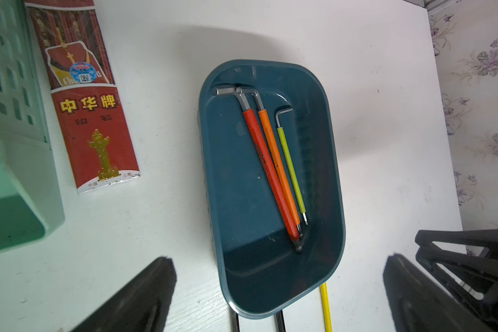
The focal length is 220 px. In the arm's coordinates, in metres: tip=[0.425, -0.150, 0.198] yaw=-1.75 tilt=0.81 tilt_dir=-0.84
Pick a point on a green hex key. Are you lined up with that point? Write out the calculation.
Green hex key: pixel (290, 167)
Where the gripper would land if lowered straight down: (191, 208)
Gap right in the picture ≈ 0.133 m
Gap up in the picture ≈ 0.044 m
Picture right, in the arm's axes = (cos(yaw), sin(yaw)) = (cos(-1.75), sin(-1.75)) = (-0.178, -0.984)
Picture up, in the arm's axes = (-sin(yaw), cos(yaw)) = (0.984, -0.178)
Move = gap right · picture right + gap up · picture up = 0.133 · (-0.178, -0.984) + 0.044 · (0.984, -0.178) = (0.020, -0.139) m
New position = tip + move = (0.425, -0.150) + (0.020, -0.139) = (0.445, -0.289) m
Distance to move = √(0.020² + (-0.139)²) = 0.140 m
Lined up (within 0.02 m)? 0.140 ≥ 0.02, so no
